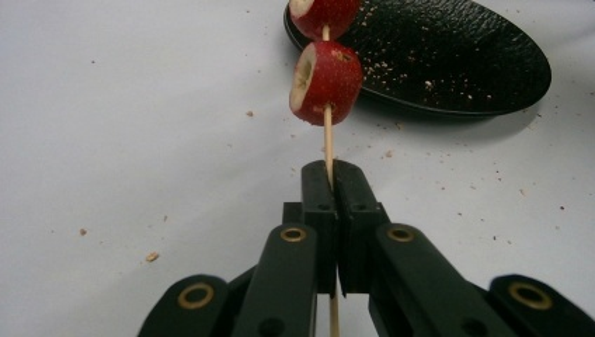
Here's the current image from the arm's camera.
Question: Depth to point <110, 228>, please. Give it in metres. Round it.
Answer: Around 0.14 metres

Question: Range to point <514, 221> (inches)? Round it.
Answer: Around 6 inches

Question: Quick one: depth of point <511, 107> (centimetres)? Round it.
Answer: Around 19 centimetres

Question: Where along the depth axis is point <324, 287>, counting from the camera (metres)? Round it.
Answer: Around 0.08 metres

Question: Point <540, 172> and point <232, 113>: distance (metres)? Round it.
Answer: Around 0.20 metres

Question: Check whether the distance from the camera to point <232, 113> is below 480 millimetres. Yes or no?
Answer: Yes

